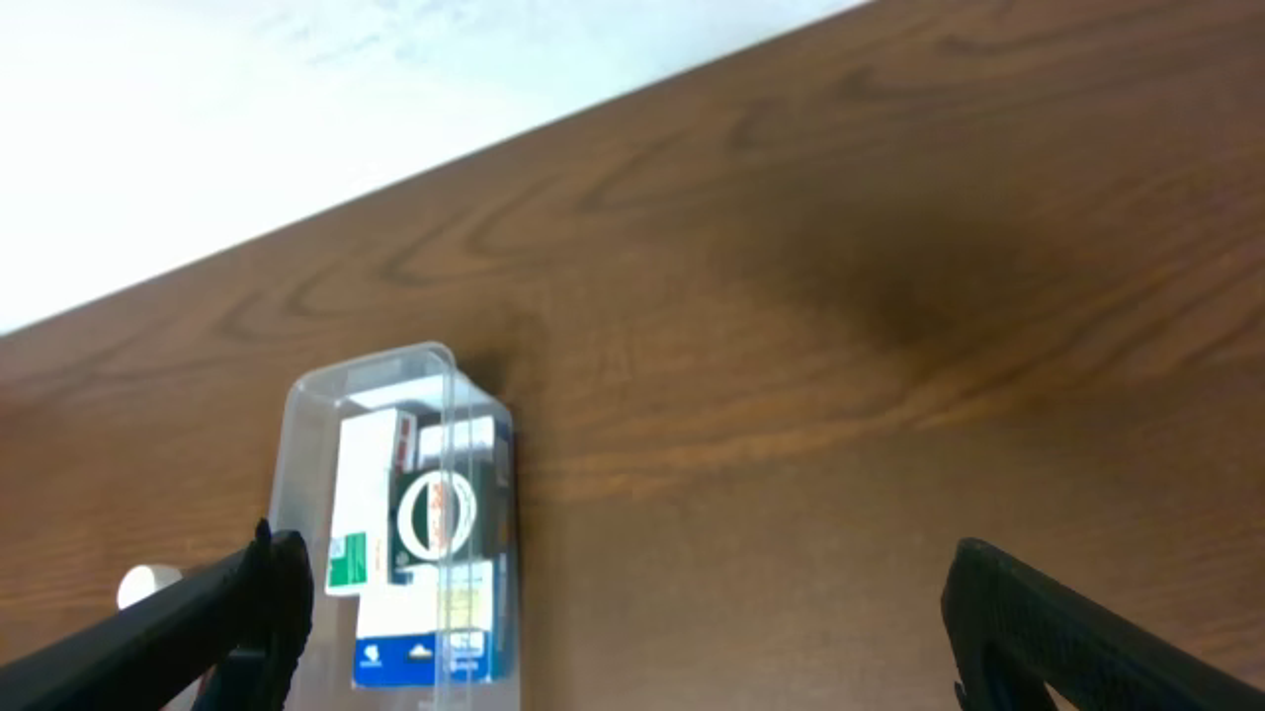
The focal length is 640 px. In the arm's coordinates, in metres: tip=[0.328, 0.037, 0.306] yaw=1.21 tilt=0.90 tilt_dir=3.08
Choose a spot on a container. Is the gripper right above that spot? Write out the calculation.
Container: pixel (406, 378)
Going straight down, the gripper lands at: (826, 623)
Offset right in the picture ≈ -0.250 m
Offset up in the picture ≈ 0.154 m
Picture right, in the arm's axes = (cos(yaw), sin(yaw)) = (cos(1.21), sin(1.21)) = (0.353, 0.936)
Picture up, in the arm's axes = (-sin(yaw), cos(yaw)) = (-0.936, 0.353)
Move = offset right × picture right + offset up × picture up = -0.250 × (0.353, 0.936) + 0.154 × (-0.936, 0.353) = (-0.232, -0.180) m
New position = tip + move = (0.328, 0.037) + (-0.232, -0.180) = (0.096, -0.143) m
Distance to move = √((-0.232)² + (-0.180)²) = 0.294 m
Lined up (within 0.02 m)? 0.294 ≥ 0.02, so no
